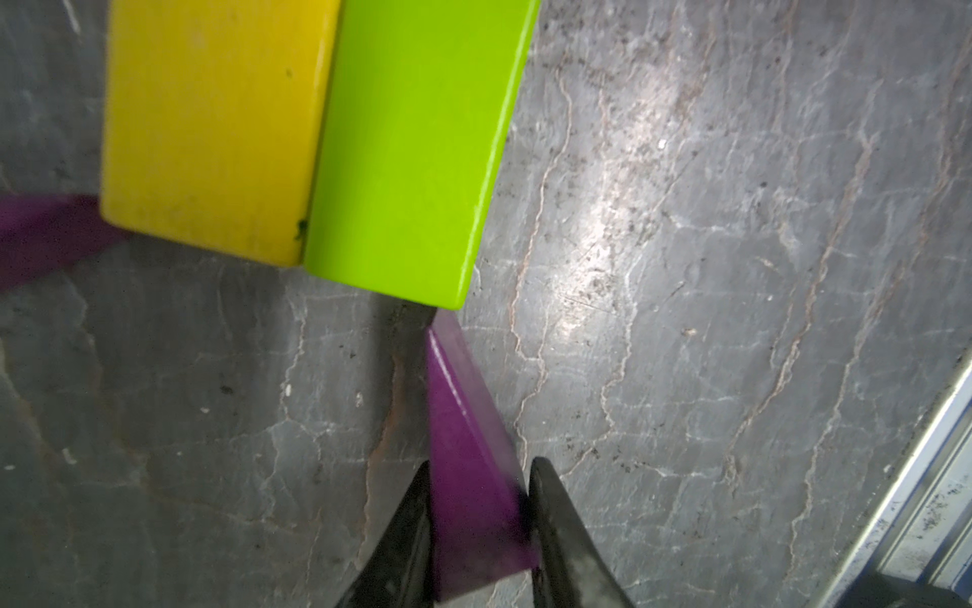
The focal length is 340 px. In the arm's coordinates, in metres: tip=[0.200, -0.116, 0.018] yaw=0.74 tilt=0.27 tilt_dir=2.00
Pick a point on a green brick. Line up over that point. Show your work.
Green brick: at (415, 158)
Going straight down, the gripper lands at: (485, 482)
Gap right in the image ≈ -0.013 m
Gap up in the image ≈ 0.077 m
Image right, in the arm's axes = (cos(yaw), sin(yaw)) = (cos(0.74), sin(0.74)) = (0.738, 0.674)
Image up, in the arm's axes = (-sin(yaw), cos(yaw)) = (-0.674, 0.738)
Move = gap right * image right + gap up * image up = -0.013 * (0.738, 0.674) + 0.077 * (-0.674, 0.738) = (-0.061, 0.048) m
Target = tip + move = (0.200, -0.116) + (-0.061, 0.048) = (0.139, -0.068) m
Distance to move = sqrt((-0.061)^2 + 0.048^2) = 0.078 m
Already lined up (within 0.02 m)? 0.078 >= 0.02, so no
